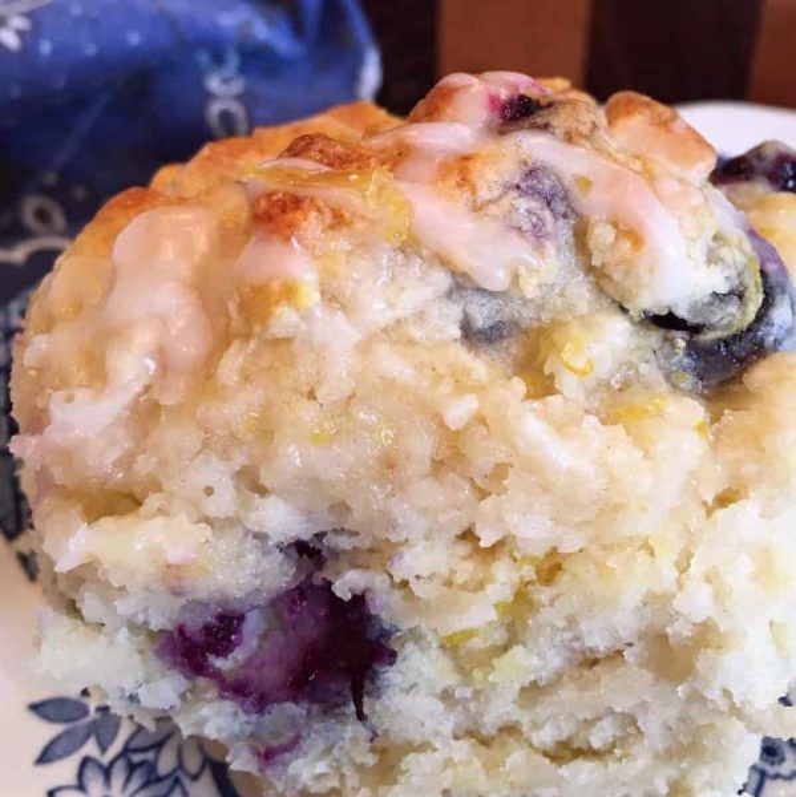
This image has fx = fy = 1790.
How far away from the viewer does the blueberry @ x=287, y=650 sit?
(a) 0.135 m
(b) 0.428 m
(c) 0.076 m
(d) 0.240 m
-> a
